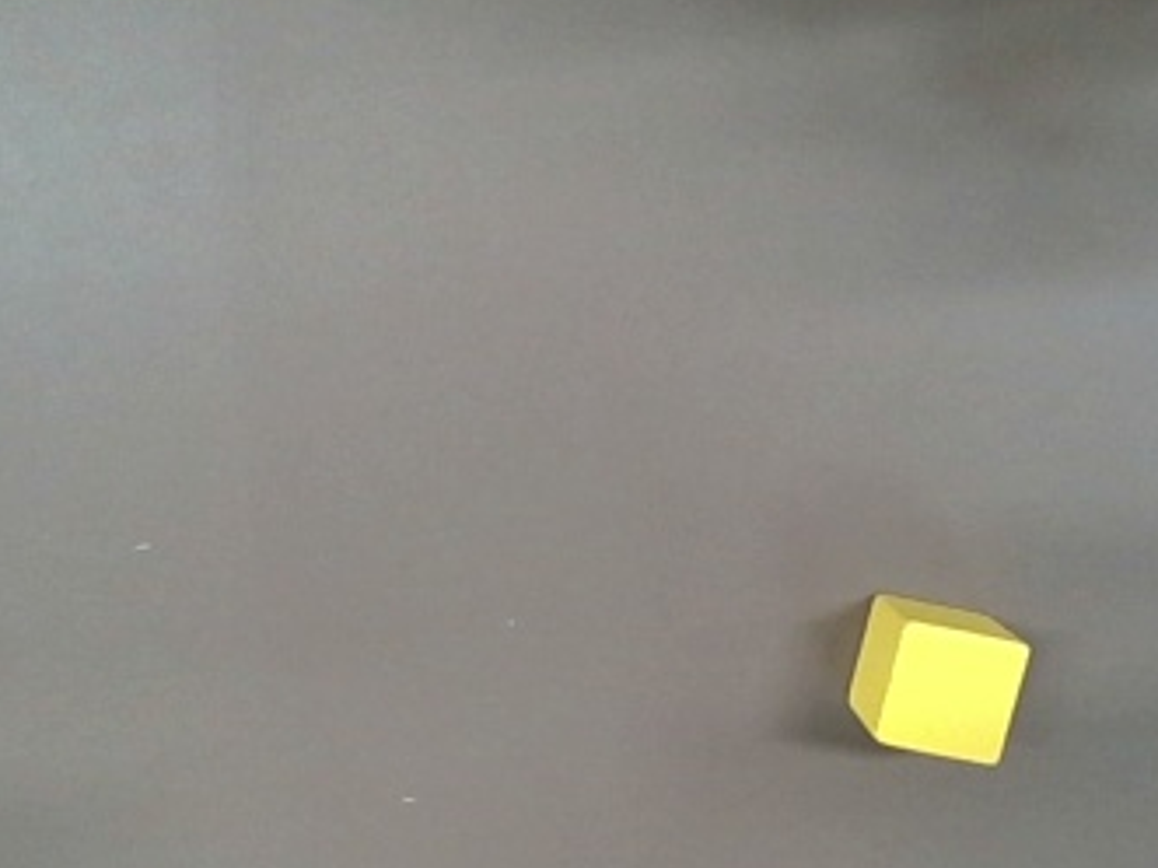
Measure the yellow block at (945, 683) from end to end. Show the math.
Physical span ≈ 6.2 cm
Opposite edges: (857, 661), (1017, 701)
Span in pixels = √((1017 − 857)² + (701 − 661)²) = 165 px
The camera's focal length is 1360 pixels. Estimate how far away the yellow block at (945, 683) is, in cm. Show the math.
Distance = focal length × physical span ÷ span in pixels = 1360 × 6.2 ÷ 165 = 51.1 cm
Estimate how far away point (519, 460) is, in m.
0.548
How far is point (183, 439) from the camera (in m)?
0.549
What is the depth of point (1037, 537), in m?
0.551
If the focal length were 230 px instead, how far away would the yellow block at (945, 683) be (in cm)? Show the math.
Distance = focal length × physical span ÷ span in pixels = 230 × 6.2 ÷ 165 = 8.6 cm
